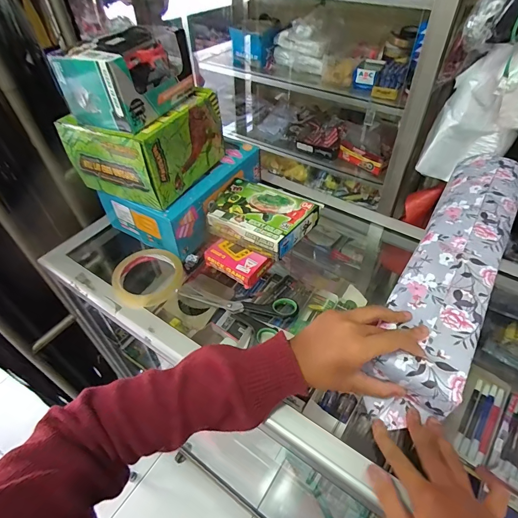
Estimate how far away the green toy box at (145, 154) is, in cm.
48.8
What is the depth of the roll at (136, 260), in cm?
47.4
